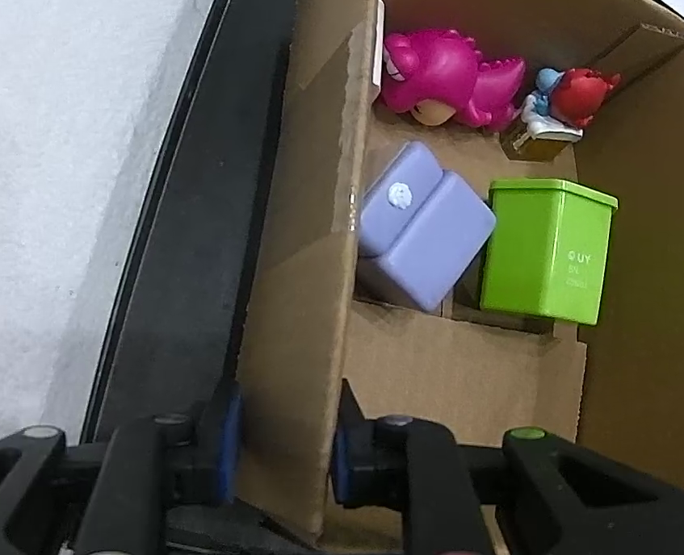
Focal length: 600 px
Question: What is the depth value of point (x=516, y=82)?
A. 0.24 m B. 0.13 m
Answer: A

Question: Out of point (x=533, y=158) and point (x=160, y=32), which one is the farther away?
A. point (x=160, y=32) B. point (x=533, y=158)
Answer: B

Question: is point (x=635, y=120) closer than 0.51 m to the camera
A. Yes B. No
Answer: A

